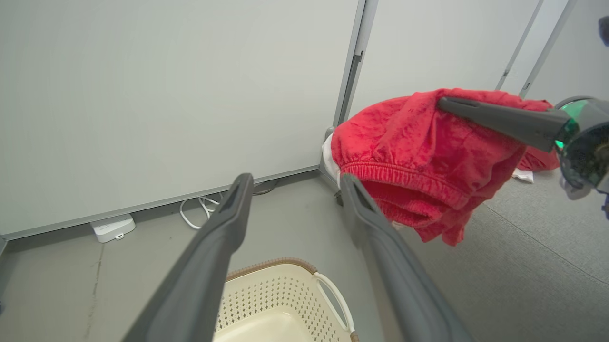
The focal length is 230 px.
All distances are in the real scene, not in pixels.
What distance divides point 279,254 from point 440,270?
0.395 meters

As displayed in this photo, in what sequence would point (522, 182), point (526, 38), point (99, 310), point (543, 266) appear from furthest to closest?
1. point (526, 38)
2. point (99, 310)
3. point (522, 182)
4. point (543, 266)

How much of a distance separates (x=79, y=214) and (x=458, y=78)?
4.894ft

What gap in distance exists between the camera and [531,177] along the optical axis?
41.1 cm

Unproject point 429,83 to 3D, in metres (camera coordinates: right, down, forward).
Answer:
(0.546, -0.344, 0.982)

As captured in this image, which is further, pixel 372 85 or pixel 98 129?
pixel 372 85

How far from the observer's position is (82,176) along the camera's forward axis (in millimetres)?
526

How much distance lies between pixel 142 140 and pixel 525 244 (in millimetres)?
781

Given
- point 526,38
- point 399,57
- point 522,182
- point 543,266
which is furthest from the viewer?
point 526,38

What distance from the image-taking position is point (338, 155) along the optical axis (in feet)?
0.666

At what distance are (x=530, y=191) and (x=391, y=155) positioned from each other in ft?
1.308

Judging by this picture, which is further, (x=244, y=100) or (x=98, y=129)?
(x=244, y=100)

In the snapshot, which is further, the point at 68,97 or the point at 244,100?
the point at 244,100

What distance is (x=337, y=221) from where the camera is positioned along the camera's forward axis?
78.6cm

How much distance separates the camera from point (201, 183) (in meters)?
0.698

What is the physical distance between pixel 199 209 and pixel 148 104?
36.9 cm

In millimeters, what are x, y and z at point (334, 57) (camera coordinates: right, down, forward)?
(99, -327, 706)

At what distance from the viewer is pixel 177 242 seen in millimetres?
643

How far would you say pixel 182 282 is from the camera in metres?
0.057

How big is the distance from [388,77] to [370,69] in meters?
0.104

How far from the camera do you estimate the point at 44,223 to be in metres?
0.530

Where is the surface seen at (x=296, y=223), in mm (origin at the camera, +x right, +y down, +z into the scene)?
(-19, 195, 758)

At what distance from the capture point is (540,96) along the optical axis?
3.697 ft
